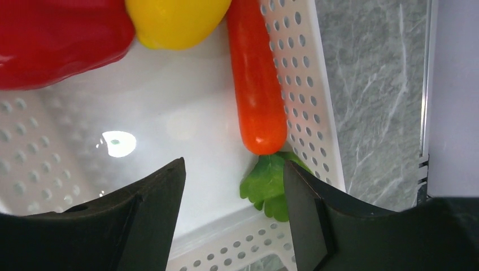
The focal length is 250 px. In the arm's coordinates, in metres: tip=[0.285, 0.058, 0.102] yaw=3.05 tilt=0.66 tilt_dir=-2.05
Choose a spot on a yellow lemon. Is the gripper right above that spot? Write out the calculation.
Yellow lemon: pixel (175, 22)
Where the gripper would land: (211, 129)
Gap right in the picture ≈ -0.028 m
Gap up in the picture ≈ 0.085 m
Picture right, in the arm's axes = (cos(yaw), sin(yaw)) = (cos(3.05), sin(3.05)) = (-0.996, 0.091)
Picture up, in the arm's axes = (-sin(yaw), cos(yaw)) = (-0.091, -0.996)
Move = gap right × picture right + gap up × picture up = -0.028 × (-0.996, 0.091) + 0.085 × (-0.091, -0.996) = (0.020, -0.087) m
Target = tip + move = (0.285, 0.058) + (0.020, -0.087) = (0.305, -0.029) m
Distance to move = √(0.020² + (-0.087)²) = 0.089 m
Lined up (within 0.02 m)? 0.089 ≥ 0.02, so no
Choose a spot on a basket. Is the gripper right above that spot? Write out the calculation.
Basket: pixel (94, 130)
Where the gripper would land: (211, 129)
Gap right in the picture ≈ -0.099 m
Gap up in the picture ≈ 0.007 m
Picture right, in the arm's axes = (cos(yaw), sin(yaw)) = (cos(3.05), sin(3.05)) = (-0.996, 0.091)
Picture up, in the arm's axes = (-sin(yaw), cos(yaw)) = (-0.091, -0.996)
Move = gap right × picture right + gap up × picture up = -0.099 × (-0.996, 0.091) + 0.007 × (-0.091, -0.996) = (0.098, -0.016) m
Target = tip + move = (0.285, 0.058) + (0.098, -0.016) = (0.383, 0.042) m
Distance to move = √(0.098² + (-0.016)²) = 0.099 m
Lined up (within 0.02 m)? 0.099 ≥ 0.02, so no
